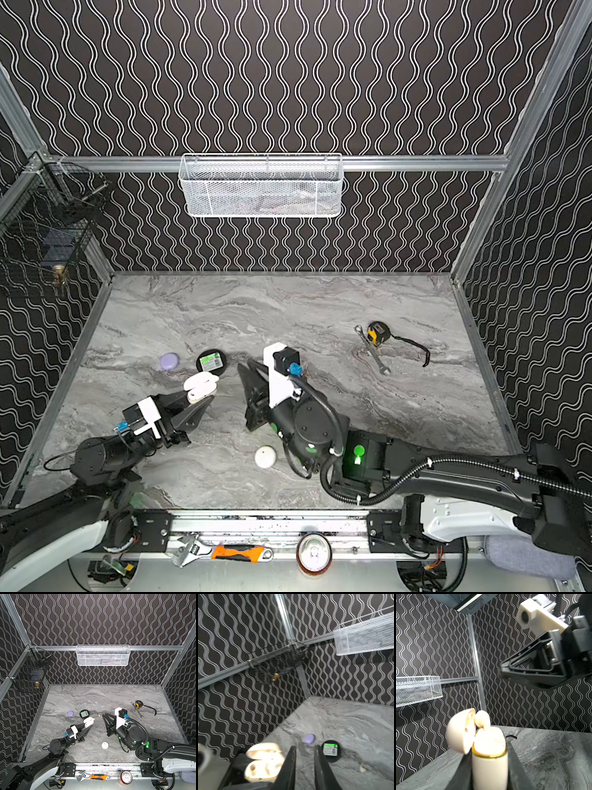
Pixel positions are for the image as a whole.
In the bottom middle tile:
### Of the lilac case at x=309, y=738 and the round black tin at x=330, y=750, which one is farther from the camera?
The lilac case is deeper.

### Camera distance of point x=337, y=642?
It's roughly 48.1 cm from the lens.

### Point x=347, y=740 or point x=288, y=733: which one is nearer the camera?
Point x=347, y=740 is nearer.

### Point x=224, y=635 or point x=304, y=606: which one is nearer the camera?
The nearer one is point x=224, y=635.

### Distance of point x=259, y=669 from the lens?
It's about 66.4 cm away.

